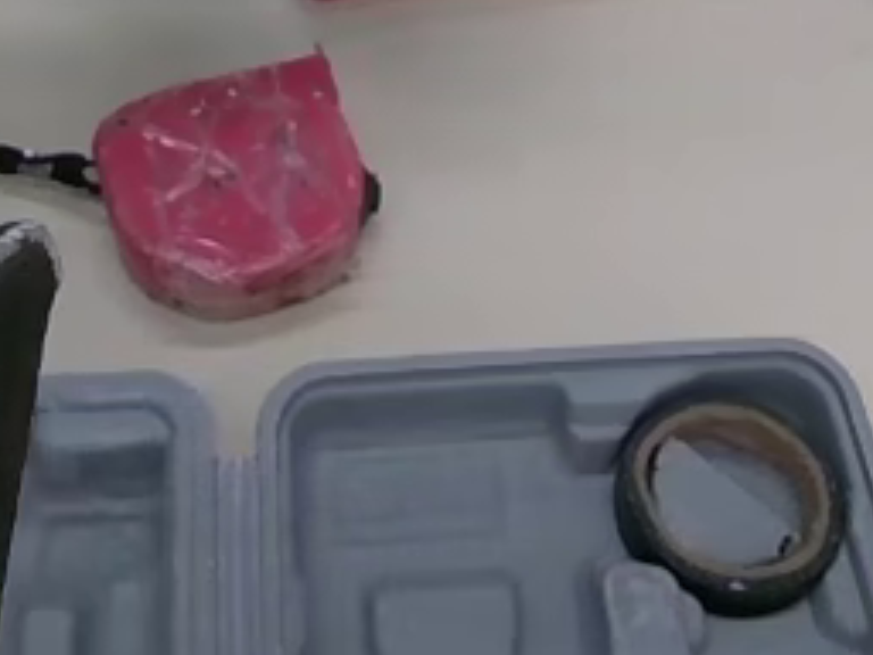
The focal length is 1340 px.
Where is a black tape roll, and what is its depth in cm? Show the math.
Position in the image: (721, 414)
Endpoints: (632, 432), (826, 571)
Span in the image = sqrt((826 - 632)^2 + (571 - 432)^2) = 239 px
True span: about 4.4 cm
Distance = focal length * true span / span in the image = 1340 * 4.4 / 239 = 24.7 cm
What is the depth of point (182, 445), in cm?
25.4
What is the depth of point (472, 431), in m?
0.27
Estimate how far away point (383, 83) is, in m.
0.33
